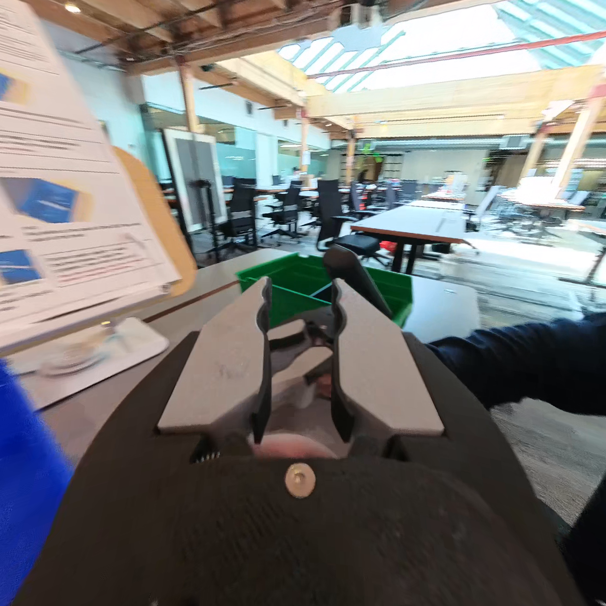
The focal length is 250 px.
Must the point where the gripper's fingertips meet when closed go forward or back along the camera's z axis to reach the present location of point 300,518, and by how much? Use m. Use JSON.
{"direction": "back", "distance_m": 0.108}

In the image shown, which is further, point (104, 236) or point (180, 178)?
point (180, 178)

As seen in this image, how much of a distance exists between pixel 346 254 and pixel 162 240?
1.005 ft

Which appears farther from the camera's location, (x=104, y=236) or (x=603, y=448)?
(x=603, y=448)

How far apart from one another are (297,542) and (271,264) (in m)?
0.54

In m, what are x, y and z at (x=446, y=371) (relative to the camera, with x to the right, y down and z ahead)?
(0.044, 0.021, 0.078)

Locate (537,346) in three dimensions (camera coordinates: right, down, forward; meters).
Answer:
(0.302, 0.056, 0.327)

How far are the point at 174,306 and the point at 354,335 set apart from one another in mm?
566

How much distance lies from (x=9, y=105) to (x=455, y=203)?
5413mm

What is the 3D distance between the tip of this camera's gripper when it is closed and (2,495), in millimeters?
340

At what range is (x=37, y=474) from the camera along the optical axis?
247 mm

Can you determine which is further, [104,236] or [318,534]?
[104,236]

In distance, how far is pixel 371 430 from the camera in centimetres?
6.6

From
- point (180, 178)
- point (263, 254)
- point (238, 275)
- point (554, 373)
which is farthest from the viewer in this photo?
point (263, 254)

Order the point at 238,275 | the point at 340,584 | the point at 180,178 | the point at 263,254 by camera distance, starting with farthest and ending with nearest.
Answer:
the point at 263,254 > the point at 180,178 > the point at 238,275 > the point at 340,584

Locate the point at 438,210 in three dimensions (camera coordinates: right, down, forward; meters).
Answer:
(1.639, -1.121, 3.067)

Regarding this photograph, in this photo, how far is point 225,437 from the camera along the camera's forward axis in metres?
0.06

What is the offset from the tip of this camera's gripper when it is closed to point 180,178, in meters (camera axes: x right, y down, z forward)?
(-0.394, -0.386, 0.666)

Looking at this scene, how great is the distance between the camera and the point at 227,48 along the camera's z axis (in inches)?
171.75

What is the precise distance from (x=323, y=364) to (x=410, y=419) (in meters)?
0.18

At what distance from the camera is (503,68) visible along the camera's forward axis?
15.927 ft

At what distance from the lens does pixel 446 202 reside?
15.115 feet

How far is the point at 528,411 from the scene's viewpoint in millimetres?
1304

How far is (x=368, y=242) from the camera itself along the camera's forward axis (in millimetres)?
2532

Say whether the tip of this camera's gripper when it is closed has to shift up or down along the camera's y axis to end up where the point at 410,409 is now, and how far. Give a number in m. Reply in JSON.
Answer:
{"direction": "down", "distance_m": 0.043}

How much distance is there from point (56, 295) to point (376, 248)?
2489 mm

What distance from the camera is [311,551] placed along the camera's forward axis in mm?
41
